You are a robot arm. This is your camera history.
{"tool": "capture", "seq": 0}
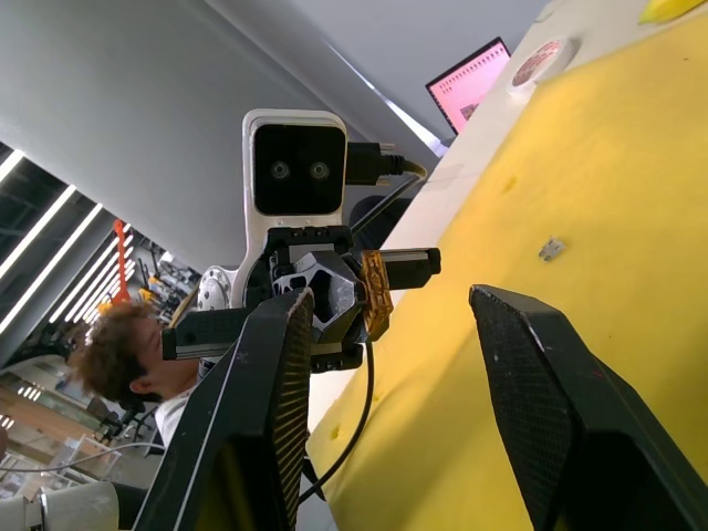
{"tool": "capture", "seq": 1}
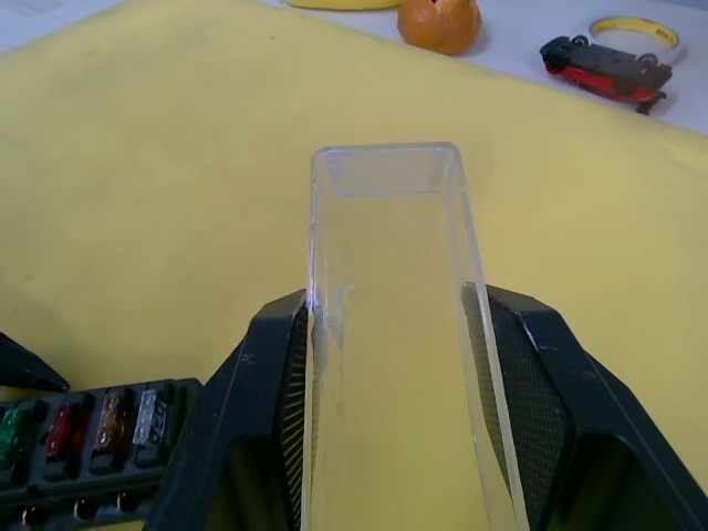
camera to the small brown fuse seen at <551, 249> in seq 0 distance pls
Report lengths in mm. 327
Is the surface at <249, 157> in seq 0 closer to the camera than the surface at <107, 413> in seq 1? no
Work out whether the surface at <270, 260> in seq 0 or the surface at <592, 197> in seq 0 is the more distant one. surface at <592, 197> in seq 0
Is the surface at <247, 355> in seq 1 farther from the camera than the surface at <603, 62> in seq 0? no
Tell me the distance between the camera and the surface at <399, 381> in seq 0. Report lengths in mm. 391
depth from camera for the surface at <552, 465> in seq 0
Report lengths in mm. 65
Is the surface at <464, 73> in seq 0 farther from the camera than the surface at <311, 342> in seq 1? yes
